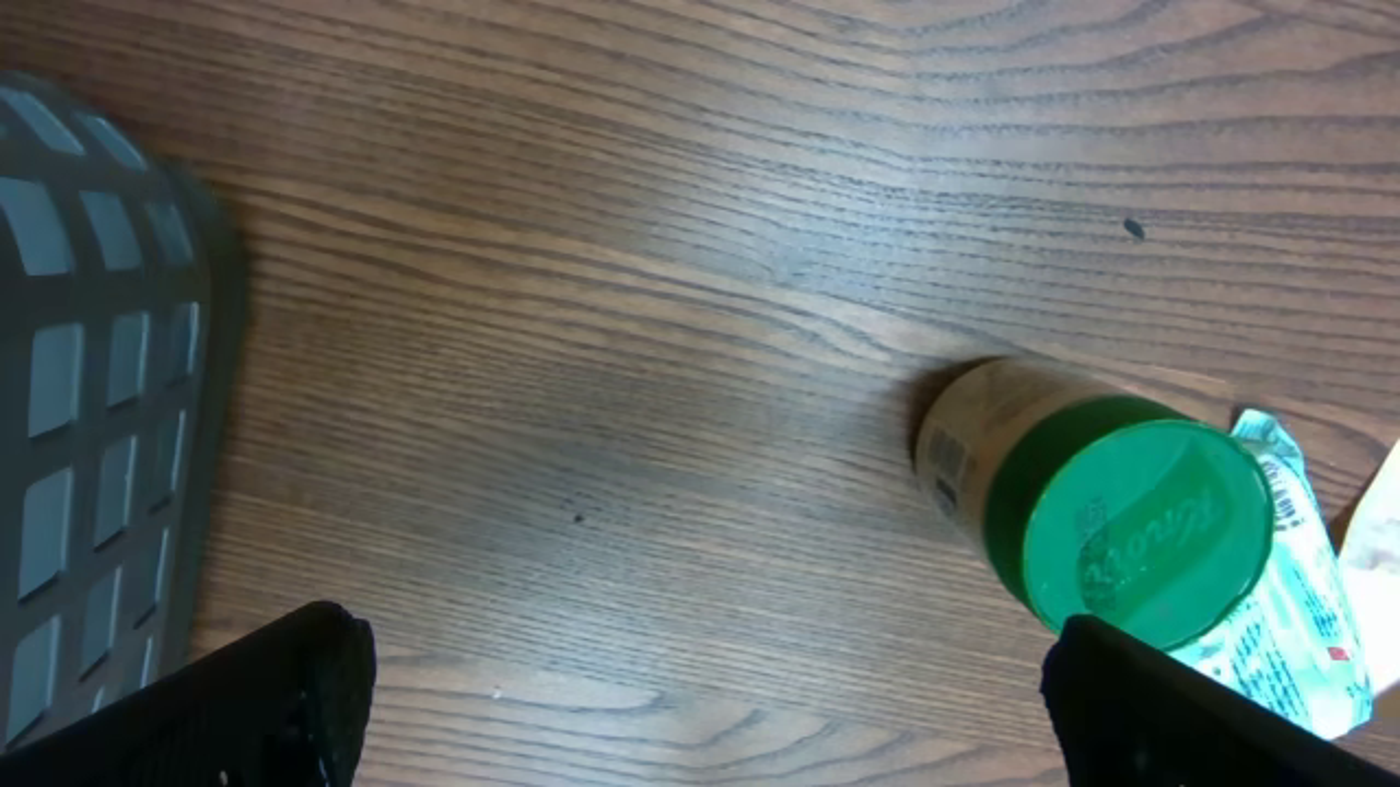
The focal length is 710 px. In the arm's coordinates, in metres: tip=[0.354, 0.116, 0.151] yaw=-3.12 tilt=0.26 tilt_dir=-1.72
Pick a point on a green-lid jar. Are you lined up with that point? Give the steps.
Green-lid jar: at (1105, 495)
Where the gripper would land: (680, 400)
Offset right in the picture ≈ 0.105 m
Offset up in the picture ≈ -0.005 m
Picture right, in the arm's axes = (cos(yaw), sin(yaw)) = (cos(-3.12), sin(-3.12)) = (-1.000, -0.022)
Picture up, in the arm's axes = (-sin(yaw), cos(yaw)) = (0.022, -1.000)
Move = offset right · picture right + offset up · picture up = 0.105 · (-1.000, -0.022) + (-0.005) · (0.022, -1.000) = (-0.105, 0.003) m
Goal = tip + move = (0.354, 0.116) + (-0.105, 0.003) = (0.249, 0.119) m
Distance to move = √((-0.105)² + 0.003²) = 0.105 m
Lined up (within 0.02 m)? 0.105 ≥ 0.02, so no
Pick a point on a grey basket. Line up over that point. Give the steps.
Grey basket: at (114, 232)
Where the gripper would land: (680, 400)
Offset right in the picture ≈ -0.128 m
Offset up in the picture ≈ 0.055 m
Picture right, in the arm's axes = (cos(yaw), sin(yaw)) = (cos(-3.12), sin(-3.12)) = (-1.000, -0.022)
Picture up, in the arm's axes = (-sin(yaw), cos(yaw)) = (0.022, -1.000)
Move = offset right · picture right + offset up · picture up = -0.128 · (-1.000, -0.022) + 0.055 · (0.022, -1.000) = (0.129, -0.052) m
Goal = tip + move = (0.354, 0.116) + (0.129, -0.052) = (0.483, 0.064) m
Distance to move = √(0.129² + (-0.052)²) = 0.139 m
Lined up before moving (within 0.02 m)? 0.139 ≥ 0.02, so no
